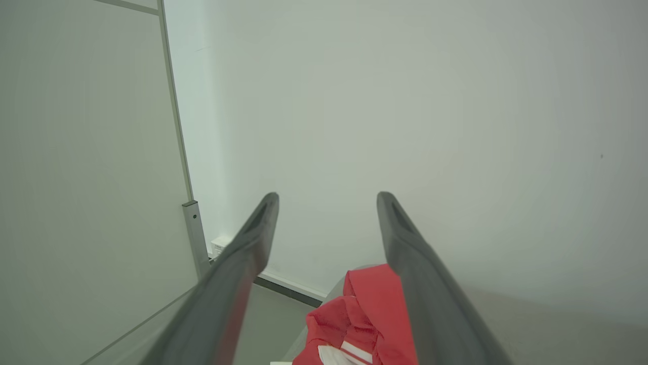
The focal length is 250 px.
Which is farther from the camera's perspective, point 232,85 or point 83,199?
point 232,85

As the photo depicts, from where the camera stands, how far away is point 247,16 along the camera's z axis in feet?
2.250

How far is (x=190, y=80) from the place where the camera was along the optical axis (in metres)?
0.728

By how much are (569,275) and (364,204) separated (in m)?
0.441

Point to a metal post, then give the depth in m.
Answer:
[195,239], 0.801 m

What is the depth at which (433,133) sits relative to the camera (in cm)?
54.0

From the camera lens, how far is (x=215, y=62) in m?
0.772

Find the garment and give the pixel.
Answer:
(364, 319)

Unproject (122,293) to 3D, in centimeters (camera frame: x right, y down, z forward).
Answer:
(-52.9, 30.8, 63.2)

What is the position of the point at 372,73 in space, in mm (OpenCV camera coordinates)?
(114, -236, 571)

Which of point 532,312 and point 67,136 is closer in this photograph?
point 532,312

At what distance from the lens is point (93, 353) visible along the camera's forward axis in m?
0.579

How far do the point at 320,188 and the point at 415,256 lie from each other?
0.621m

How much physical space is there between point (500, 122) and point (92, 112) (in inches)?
34.00

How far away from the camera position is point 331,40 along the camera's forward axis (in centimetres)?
59.7

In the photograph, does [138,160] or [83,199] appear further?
[138,160]

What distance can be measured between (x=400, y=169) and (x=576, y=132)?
323 millimetres

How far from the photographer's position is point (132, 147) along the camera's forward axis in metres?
0.615

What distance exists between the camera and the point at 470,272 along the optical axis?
56.1 cm
